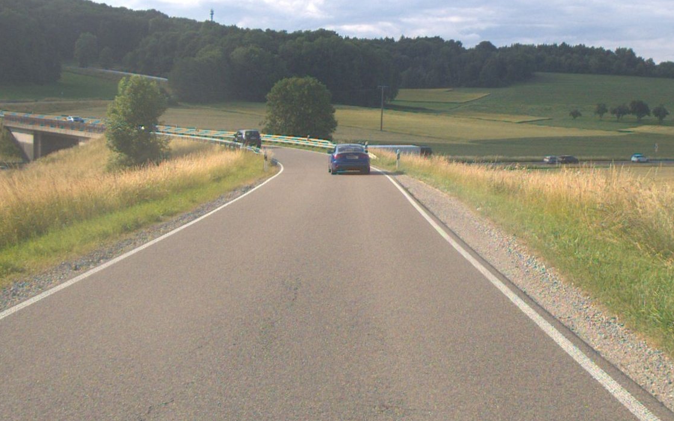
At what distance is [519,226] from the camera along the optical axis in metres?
19.1

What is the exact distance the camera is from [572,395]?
6.22 m

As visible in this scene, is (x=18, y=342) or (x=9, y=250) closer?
(x=18, y=342)

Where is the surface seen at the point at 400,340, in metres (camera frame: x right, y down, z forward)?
(0.52, 1.01, 7.95)

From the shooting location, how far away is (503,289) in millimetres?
10823

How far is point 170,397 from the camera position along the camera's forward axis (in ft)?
20.0

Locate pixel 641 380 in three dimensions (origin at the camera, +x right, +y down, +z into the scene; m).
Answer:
(2.13, 1.13, 6.79)

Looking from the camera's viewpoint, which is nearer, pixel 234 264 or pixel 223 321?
pixel 223 321

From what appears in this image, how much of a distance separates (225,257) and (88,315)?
192 inches

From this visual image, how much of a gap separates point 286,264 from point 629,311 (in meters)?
5.10

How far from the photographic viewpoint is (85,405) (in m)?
5.94

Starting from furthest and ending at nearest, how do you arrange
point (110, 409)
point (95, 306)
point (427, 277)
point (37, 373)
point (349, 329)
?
1. point (427, 277)
2. point (95, 306)
3. point (349, 329)
4. point (37, 373)
5. point (110, 409)

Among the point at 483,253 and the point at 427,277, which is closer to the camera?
the point at 427,277

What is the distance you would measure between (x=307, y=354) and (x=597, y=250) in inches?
304

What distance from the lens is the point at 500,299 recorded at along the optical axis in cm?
1010

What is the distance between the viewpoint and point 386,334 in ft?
26.5

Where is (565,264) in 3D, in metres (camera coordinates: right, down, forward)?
(3.15, 0.71, 13.31)

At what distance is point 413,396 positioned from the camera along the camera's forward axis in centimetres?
626

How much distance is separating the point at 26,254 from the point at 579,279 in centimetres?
735

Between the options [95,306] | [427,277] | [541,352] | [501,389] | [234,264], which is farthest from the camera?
[234,264]

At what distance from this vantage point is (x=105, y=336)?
809 cm

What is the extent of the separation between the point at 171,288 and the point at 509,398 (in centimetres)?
552

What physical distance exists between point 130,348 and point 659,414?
3.95m
